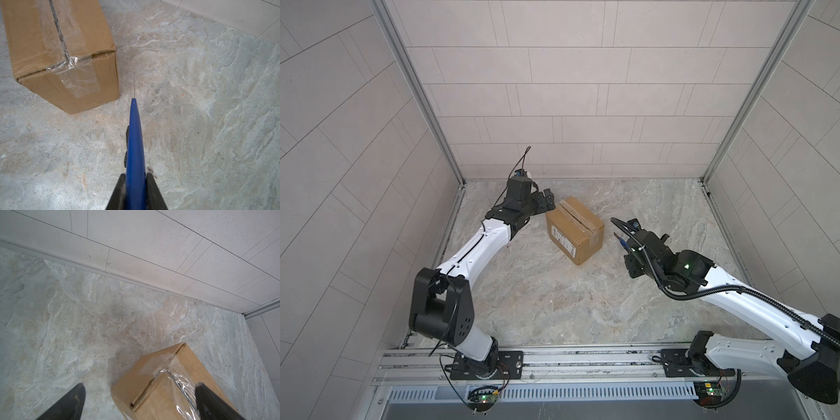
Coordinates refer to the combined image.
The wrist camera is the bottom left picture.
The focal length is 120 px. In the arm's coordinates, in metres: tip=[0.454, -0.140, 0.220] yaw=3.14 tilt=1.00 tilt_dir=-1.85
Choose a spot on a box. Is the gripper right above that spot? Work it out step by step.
Box: at (168, 384)
Going straight down, the gripper lands at: (102, 388)
Error right in the picture ≈ 0.062 m
Error up in the picture ≈ 0.004 m
Picture right, in the arm's axes = (cos(yaw), sin(yaw)) = (cos(3.14), sin(3.14)) = (-1.000, 0.002)
Picture up, in the arm's axes = (-sin(yaw), cos(yaw)) = (-0.002, -1.000)
Move = error right × picture right + error up × picture up = 0.062 × (-1.000, 0.002) + 0.004 × (-0.002, -1.000) = (-0.062, -0.004) m
Goal = tip + move = (0.454, -0.140) + (-0.062, -0.004) = (0.392, -0.144) m
Distance to move = √((-0.062)² + (-0.004)²) = 0.062 m
Lined up (within 0.02 m)? 0.062 ≥ 0.02, so no
